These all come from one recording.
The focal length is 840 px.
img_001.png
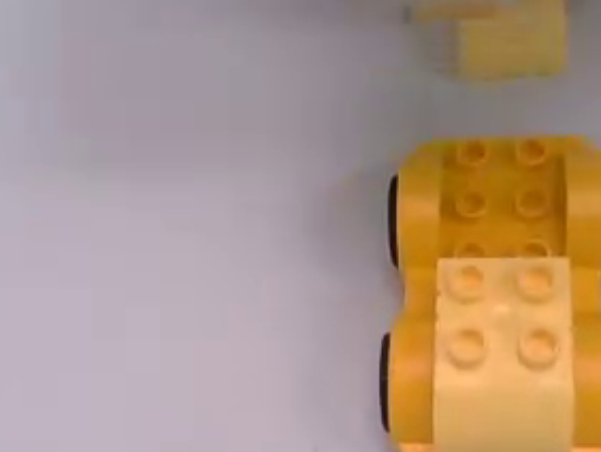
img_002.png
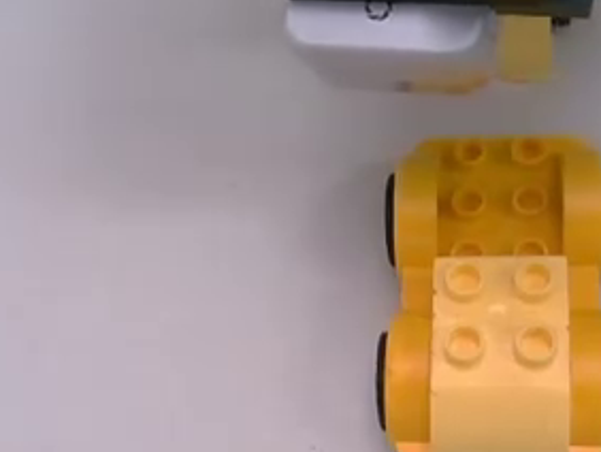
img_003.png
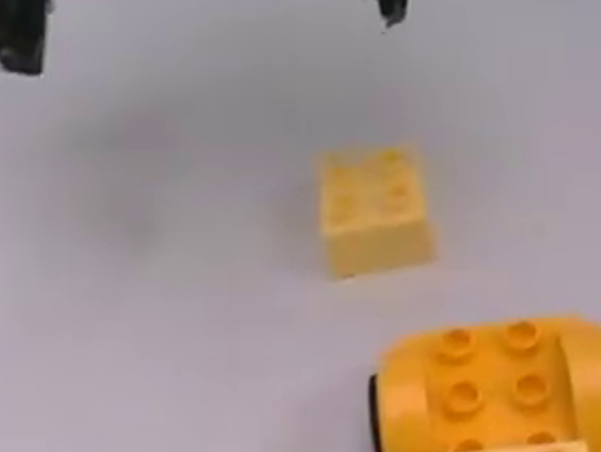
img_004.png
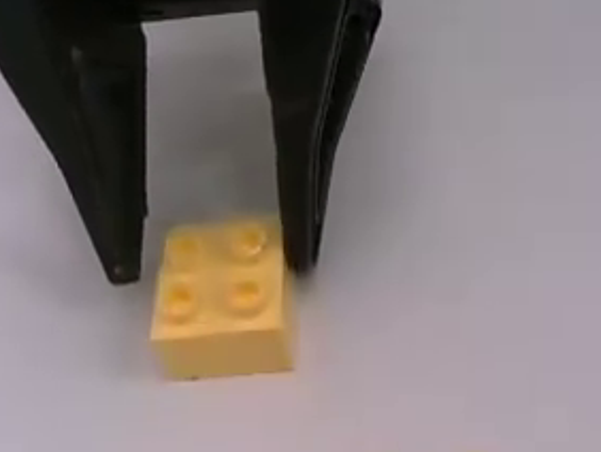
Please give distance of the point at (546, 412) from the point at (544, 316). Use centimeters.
2.8 cm.
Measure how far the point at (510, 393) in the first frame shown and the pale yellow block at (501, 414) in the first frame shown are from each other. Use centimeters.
0.6 cm.
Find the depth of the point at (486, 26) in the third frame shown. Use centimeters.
33.8 cm.
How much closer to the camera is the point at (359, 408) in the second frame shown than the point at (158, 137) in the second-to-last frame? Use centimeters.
10.6 cm.
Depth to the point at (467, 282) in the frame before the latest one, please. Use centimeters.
24.7 cm.
